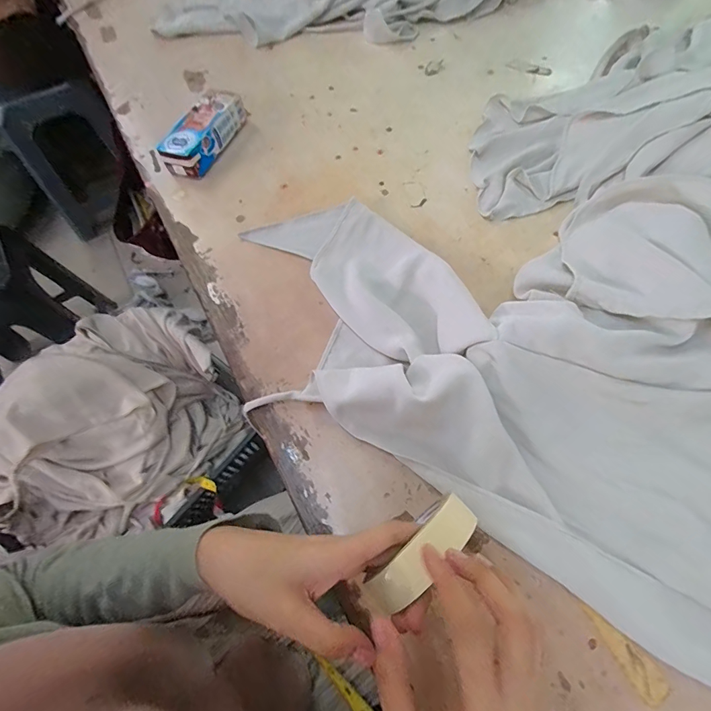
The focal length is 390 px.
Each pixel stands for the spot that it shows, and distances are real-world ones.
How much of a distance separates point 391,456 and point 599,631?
0.674 ft

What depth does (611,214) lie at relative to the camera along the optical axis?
16.37 inches

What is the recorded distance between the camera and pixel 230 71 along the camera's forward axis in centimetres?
60.4

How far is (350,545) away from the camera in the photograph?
23.7 centimetres

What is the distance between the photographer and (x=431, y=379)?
34.9 cm

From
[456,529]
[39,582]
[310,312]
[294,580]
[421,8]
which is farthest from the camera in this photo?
[421,8]

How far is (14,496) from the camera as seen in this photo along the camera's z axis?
30.80 inches

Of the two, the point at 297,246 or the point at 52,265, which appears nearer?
the point at 297,246

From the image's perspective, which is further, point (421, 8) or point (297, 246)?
point (421, 8)

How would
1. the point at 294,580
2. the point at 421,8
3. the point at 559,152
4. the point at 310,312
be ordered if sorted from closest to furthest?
the point at 294,580 → the point at 310,312 → the point at 559,152 → the point at 421,8

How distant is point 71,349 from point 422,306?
0.827m

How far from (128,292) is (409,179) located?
1301mm

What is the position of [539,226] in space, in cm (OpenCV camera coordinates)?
(22.2, -15.6, 47.3)

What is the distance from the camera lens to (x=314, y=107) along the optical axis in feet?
1.901

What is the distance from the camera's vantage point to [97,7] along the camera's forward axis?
689 mm

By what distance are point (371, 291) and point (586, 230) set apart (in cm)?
23.6

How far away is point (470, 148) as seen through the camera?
529 mm

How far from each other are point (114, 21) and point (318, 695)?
1.052m

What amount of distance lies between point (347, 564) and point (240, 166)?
51.4cm

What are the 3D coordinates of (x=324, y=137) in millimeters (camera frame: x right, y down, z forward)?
(-44, -305, 549)

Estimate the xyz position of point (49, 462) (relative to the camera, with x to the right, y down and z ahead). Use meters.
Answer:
(-0.613, 0.213, 0.786)

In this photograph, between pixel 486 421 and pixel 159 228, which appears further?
pixel 159 228

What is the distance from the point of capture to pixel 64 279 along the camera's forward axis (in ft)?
3.969
